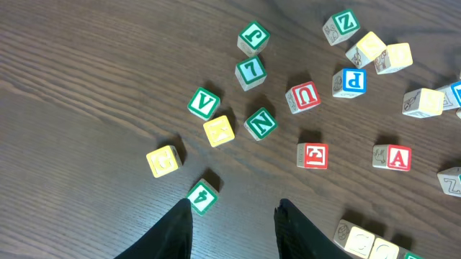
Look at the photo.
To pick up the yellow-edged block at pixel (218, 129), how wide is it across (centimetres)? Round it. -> 3 centimetres
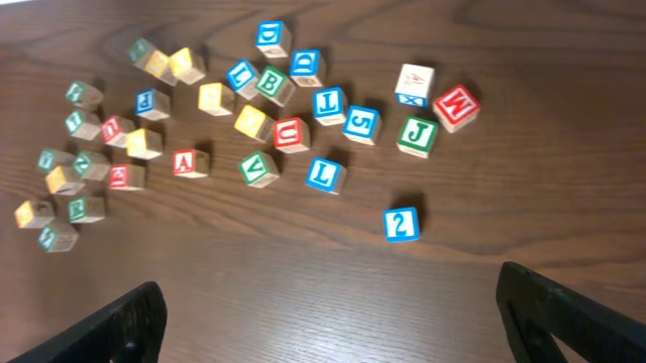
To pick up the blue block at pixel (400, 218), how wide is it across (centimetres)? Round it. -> 3 centimetres
